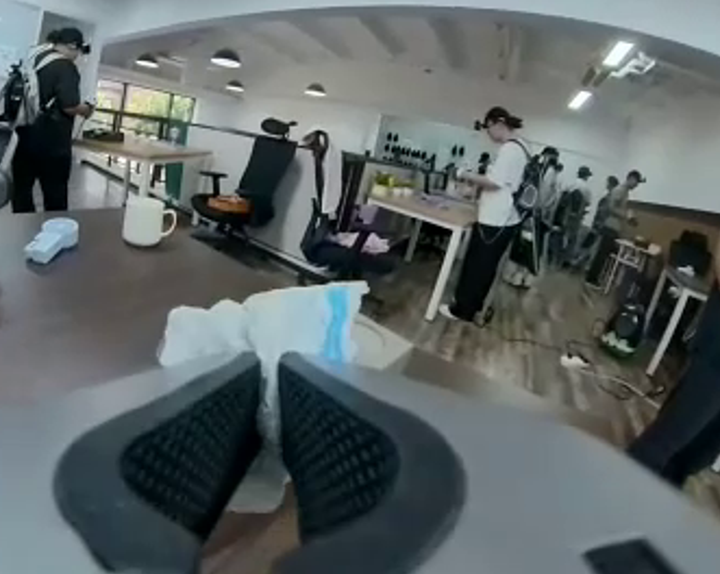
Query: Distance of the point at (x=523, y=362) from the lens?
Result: about 2355 millimetres
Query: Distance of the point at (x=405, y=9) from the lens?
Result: about 1845 millimetres
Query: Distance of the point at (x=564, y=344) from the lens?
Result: about 2781 millimetres
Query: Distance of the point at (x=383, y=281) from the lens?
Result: about 3085 millimetres
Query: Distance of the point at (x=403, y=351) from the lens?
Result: about 447 millimetres
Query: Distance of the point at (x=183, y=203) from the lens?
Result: about 3030 millimetres
